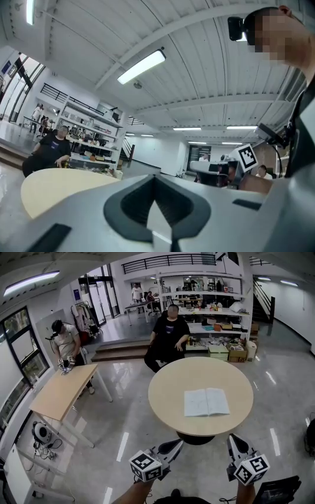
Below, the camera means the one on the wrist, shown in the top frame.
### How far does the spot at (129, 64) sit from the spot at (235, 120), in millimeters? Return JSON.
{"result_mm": 3951}

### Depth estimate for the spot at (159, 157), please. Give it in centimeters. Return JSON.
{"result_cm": 552.8}

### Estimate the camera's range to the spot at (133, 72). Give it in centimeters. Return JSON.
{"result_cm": 153.2}

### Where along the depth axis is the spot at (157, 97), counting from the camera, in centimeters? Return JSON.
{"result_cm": 276.3}

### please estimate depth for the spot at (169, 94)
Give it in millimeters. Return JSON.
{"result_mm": 2505}

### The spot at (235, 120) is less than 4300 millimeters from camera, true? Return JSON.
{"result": true}

